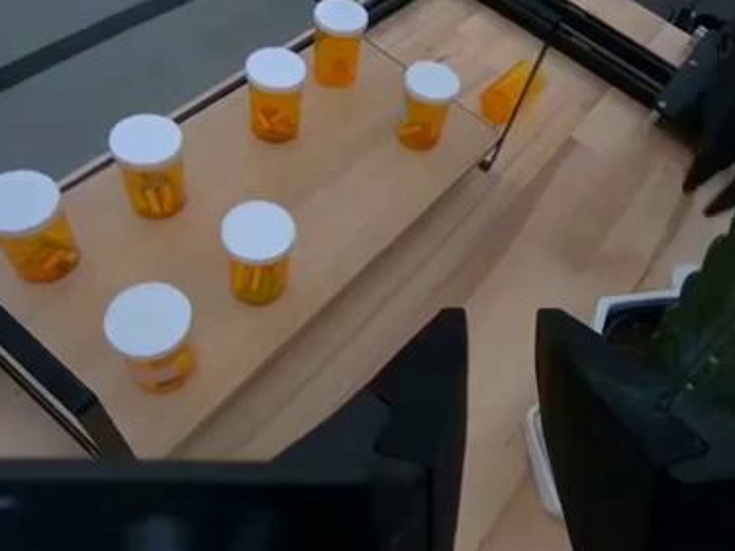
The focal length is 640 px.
Give your best guess for how wide the white cap at (257,226) is. Reply in plain English.
Answer:
To fit around the white cap at (257,226), the fingers should spread 44 mm.
Depth to the white cap at (257,226), please. Reply in plain English.
Answer:
In camera coordinates, the white cap at (257,226) has a depth of 399 mm.
